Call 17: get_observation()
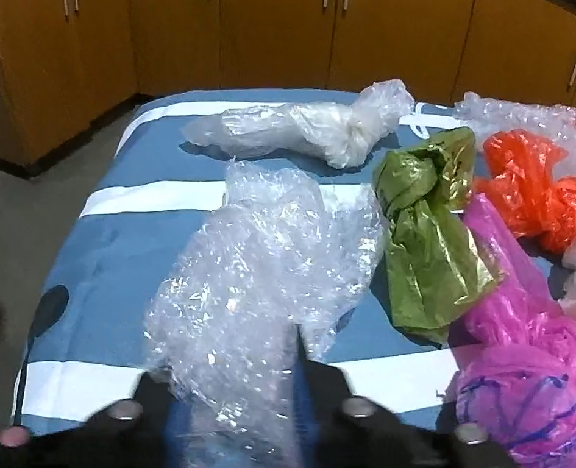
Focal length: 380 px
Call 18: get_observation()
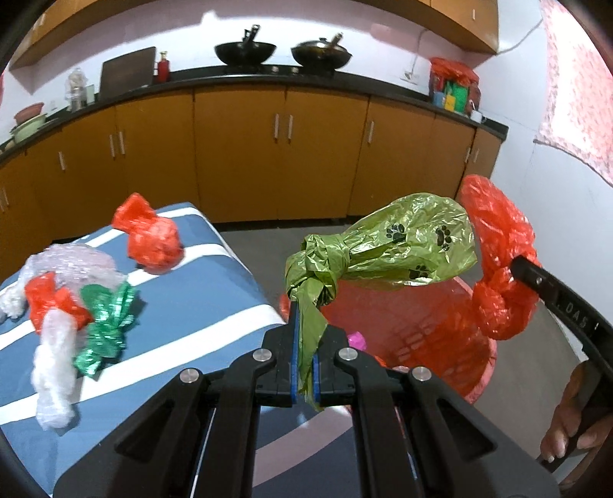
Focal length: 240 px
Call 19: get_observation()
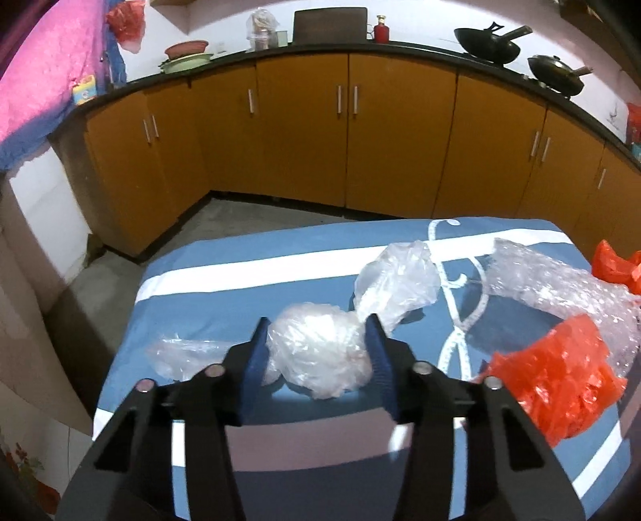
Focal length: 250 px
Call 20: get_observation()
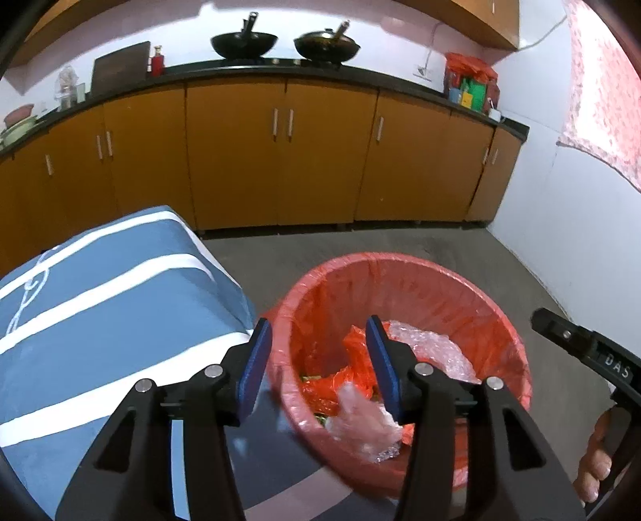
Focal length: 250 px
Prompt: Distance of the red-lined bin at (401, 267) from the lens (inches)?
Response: 12.3

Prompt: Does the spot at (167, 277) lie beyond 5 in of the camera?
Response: Yes.

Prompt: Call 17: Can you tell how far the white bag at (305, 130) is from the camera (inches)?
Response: 10.0

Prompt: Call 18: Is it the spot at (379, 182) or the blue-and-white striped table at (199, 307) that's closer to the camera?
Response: blue-and-white striped table at (199, 307)

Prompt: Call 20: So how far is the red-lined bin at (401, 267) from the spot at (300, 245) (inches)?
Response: 33.7

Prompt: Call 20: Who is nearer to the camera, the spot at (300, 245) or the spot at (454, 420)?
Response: spot at (454, 420)

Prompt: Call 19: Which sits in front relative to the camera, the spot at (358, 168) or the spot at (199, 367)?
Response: spot at (199, 367)

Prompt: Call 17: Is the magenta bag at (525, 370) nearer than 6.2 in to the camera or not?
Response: Yes.

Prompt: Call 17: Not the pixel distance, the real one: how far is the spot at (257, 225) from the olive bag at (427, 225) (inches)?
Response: 3.3

